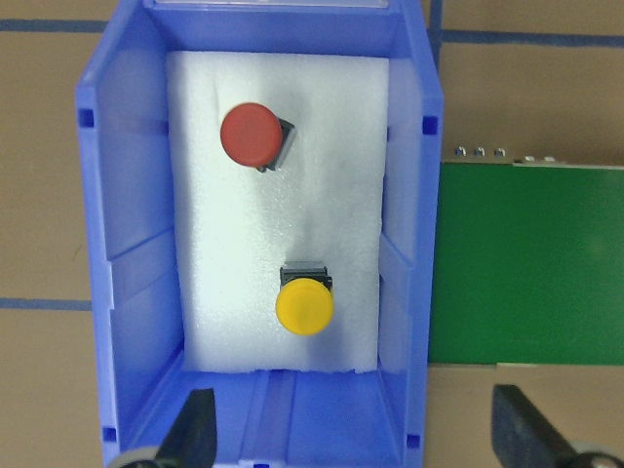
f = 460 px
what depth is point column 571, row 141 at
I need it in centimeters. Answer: 38.9
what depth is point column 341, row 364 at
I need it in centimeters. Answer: 39.8
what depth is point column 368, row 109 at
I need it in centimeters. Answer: 35.7
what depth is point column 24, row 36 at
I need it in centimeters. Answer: 37.2
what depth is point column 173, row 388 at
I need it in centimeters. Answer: 37.6
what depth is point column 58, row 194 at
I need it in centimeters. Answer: 40.1
